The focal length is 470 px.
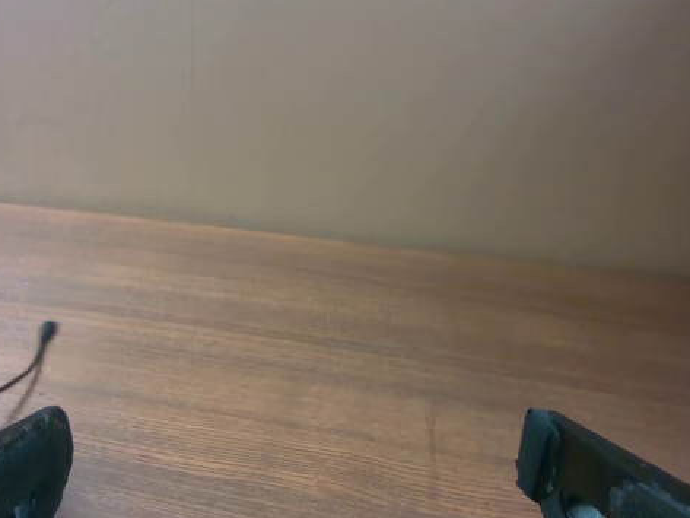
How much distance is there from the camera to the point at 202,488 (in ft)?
0.918

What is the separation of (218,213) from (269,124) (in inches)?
5.64

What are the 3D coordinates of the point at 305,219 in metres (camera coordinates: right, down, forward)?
(-0.055, -0.053, 0.640)

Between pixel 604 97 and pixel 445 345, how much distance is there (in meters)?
0.352

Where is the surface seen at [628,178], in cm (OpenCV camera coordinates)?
(34.2, -9.8, 60.4)

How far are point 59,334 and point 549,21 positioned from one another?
58.7cm

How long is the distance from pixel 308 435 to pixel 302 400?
0.114ft

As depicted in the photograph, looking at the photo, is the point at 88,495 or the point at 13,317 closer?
the point at 88,495

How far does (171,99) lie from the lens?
57.5 centimetres

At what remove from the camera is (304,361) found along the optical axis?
1.315 ft

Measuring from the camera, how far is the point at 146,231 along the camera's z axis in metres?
0.596

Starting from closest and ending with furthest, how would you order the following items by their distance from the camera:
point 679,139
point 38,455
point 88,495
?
point 38,455, point 88,495, point 679,139

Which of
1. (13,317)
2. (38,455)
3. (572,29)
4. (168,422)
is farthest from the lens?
(572,29)

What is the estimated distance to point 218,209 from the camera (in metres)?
0.637

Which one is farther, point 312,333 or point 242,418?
point 312,333

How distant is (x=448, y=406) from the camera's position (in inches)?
14.72

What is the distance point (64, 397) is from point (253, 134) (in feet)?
1.248

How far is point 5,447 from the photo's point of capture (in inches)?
2.73

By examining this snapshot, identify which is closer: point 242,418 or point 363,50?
point 242,418

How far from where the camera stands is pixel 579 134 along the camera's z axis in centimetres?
58.3

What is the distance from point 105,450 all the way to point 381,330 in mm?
256

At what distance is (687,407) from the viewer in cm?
41.0

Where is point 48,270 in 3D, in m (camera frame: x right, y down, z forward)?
(-0.320, 0.013, 0.483)
